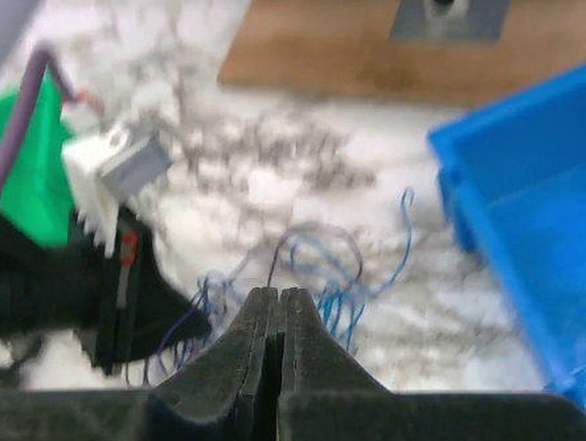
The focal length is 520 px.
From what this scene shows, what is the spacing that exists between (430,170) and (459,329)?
135 mm

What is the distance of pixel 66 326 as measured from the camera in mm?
308

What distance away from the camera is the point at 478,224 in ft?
0.93

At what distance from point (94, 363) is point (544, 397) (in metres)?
0.32

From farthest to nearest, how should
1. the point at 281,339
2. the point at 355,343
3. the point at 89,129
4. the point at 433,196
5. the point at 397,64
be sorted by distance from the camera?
1. the point at 397,64
2. the point at 433,196
3. the point at 355,343
4. the point at 89,129
5. the point at 281,339

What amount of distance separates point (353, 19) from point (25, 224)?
1.333 ft

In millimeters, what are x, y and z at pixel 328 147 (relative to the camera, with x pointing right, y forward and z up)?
(33, 476, 66)

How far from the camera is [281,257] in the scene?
0.45 m

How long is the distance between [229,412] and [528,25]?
0.48 metres

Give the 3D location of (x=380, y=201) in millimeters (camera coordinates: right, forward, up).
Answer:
(73, 436, 15)

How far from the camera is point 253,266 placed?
1.482ft

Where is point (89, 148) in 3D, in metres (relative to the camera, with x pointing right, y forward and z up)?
(-0.113, 0.289, 0.039)

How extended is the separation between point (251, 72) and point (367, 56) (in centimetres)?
11.8

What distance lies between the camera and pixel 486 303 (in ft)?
1.23

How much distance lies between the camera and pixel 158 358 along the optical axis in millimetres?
445

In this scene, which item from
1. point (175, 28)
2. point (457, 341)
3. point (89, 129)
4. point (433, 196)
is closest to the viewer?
point (89, 129)

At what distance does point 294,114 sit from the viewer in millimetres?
505

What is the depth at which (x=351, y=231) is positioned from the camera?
0.43 metres

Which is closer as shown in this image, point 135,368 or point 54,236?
point 135,368

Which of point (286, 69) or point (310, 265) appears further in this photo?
point (286, 69)

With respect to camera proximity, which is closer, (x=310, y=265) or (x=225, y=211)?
(x=310, y=265)

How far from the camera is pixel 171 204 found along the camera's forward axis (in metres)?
0.51

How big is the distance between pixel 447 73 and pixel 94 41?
447 millimetres
